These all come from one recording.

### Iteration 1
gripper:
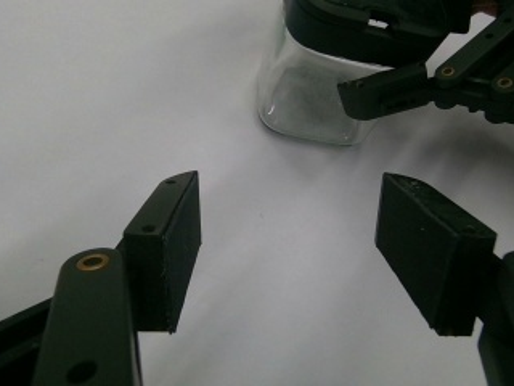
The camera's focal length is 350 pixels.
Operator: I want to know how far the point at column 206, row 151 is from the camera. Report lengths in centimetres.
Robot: The point at column 206, row 151 lies at roughly 20 cm from the camera.
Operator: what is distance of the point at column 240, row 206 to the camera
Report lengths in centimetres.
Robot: The distance between the lens and the point at column 240, row 206 is 19 cm.
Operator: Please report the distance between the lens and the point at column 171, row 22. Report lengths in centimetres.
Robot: The range from the camera to the point at column 171, row 22 is 24 cm.

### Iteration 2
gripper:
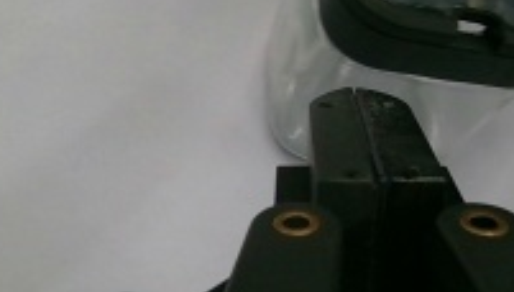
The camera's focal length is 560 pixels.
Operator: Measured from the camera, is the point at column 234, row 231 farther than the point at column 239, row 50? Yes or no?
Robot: No
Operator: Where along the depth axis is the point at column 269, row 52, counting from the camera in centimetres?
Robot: The point at column 269, row 52 appears at a camera distance of 22 cm.
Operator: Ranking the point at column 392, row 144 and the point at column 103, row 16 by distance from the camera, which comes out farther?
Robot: Given the point at column 392, row 144 and the point at column 103, row 16, the farther one from the lens is the point at column 103, row 16.
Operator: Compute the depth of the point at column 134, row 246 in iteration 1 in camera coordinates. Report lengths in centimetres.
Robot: As far as I can tell, the point at column 134, row 246 in iteration 1 is 7 cm from the camera.

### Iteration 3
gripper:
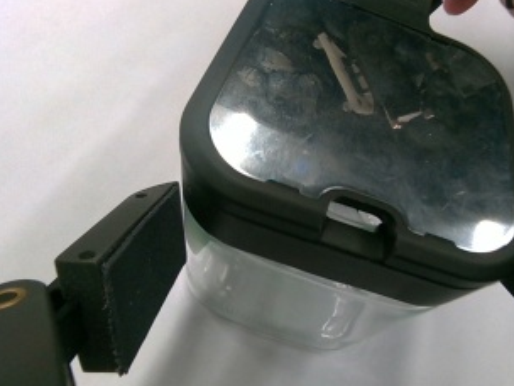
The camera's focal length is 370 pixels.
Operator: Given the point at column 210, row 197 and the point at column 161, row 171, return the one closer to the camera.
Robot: When the point at column 210, row 197 and the point at column 161, row 171 are compared by distance to the camera, the closer is the point at column 210, row 197.

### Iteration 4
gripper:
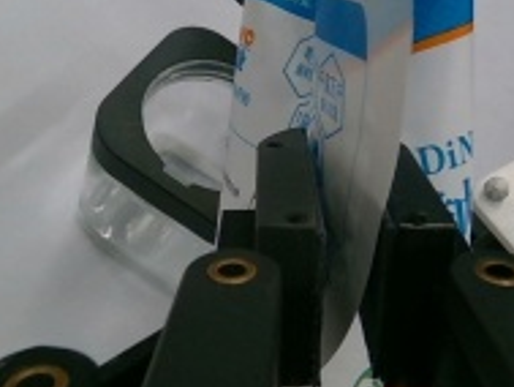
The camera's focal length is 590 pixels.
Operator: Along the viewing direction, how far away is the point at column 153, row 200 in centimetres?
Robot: The camera depth at the point at column 153, row 200 is 20 cm.
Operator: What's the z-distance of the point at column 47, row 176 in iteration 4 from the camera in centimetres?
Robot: The camera sees the point at column 47, row 176 in iteration 4 at a depth of 27 cm.
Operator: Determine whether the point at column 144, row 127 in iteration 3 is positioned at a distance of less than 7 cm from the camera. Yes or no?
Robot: No
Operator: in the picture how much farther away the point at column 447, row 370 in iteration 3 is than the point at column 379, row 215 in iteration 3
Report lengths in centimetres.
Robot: From the viewpoint, the point at column 447, row 370 in iteration 3 is farther than the point at column 379, row 215 in iteration 3 by approximately 7 cm.
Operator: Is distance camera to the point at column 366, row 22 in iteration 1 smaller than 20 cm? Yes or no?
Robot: Yes
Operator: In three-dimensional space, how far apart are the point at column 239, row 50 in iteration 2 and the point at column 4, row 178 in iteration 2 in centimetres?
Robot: A string stretched from the point at column 239, row 50 in iteration 2 to the point at column 4, row 178 in iteration 2 would measure 10 cm.
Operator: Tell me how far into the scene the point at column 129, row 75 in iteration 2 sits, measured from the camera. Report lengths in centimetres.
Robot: Measured from the camera, the point at column 129, row 75 in iteration 2 is 21 cm away.
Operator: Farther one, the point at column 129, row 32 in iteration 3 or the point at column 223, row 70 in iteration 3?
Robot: Comparing how far the point at column 129, row 32 in iteration 3 and the point at column 223, row 70 in iteration 3 are from the camera, the farther is the point at column 129, row 32 in iteration 3.
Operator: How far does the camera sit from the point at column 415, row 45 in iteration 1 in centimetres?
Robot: The point at column 415, row 45 in iteration 1 is at a depth of 16 cm.
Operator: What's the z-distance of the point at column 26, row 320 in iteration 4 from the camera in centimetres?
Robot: The distance from the camera to the point at column 26, row 320 in iteration 4 is 24 cm.
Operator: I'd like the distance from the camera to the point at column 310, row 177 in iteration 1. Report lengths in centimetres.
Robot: The depth of the point at column 310, row 177 in iteration 1 is 20 cm.
